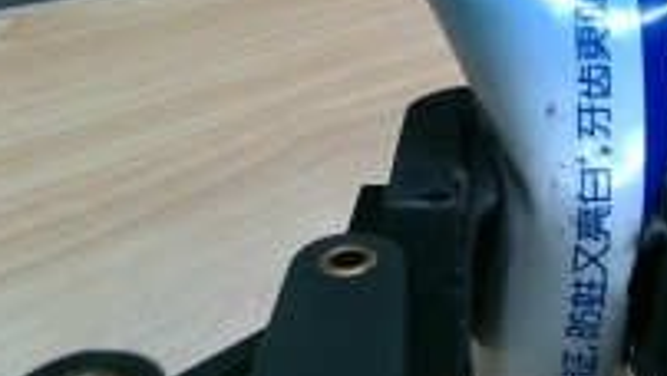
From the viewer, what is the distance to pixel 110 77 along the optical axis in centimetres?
32.4

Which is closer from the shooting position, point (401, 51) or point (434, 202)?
point (434, 202)

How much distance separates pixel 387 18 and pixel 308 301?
0.980 feet

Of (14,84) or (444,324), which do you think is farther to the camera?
(14,84)

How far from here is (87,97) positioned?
1.043 ft

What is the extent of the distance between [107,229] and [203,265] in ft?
0.13

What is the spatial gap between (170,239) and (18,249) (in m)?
0.05

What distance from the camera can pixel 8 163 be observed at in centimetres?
30.0

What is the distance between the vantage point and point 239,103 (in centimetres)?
31.9

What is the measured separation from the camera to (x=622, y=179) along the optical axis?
7.3 centimetres

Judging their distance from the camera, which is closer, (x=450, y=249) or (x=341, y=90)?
(x=450, y=249)

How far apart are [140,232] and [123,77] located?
0.08 meters

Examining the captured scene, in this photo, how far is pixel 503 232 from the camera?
82 mm

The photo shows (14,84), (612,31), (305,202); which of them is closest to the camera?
(612,31)

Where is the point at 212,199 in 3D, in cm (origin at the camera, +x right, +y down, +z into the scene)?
(-4.5, 0.4, 29.5)

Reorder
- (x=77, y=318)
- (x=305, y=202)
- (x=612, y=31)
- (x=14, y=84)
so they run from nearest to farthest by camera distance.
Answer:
(x=612, y=31), (x=77, y=318), (x=305, y=202), (x=14, y=84)

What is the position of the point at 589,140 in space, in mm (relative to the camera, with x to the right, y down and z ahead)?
(27, -5, 72)

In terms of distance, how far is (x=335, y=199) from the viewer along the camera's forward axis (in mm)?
296

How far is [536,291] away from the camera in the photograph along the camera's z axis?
7.9 centimetres

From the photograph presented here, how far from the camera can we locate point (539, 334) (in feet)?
0.26

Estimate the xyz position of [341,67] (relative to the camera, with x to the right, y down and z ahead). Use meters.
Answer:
(0.004, -0.056, 0.332)

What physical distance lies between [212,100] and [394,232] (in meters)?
0.25
